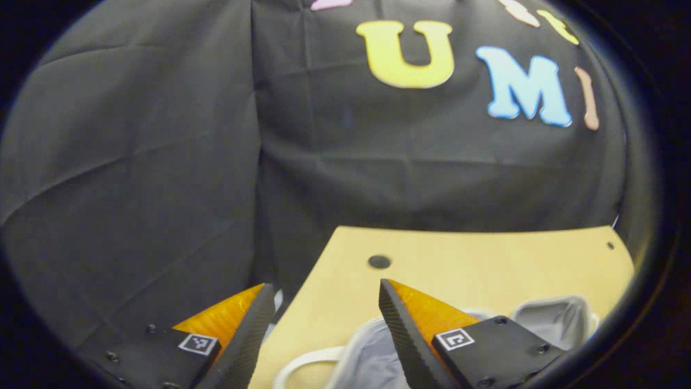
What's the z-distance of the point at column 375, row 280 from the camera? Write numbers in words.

Nineteen inches.

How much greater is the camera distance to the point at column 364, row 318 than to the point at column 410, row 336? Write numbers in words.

Twelve inches.

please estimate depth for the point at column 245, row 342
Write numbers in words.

Three inches.

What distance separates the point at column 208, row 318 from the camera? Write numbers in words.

Three inches.

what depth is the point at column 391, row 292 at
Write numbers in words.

Five inches.

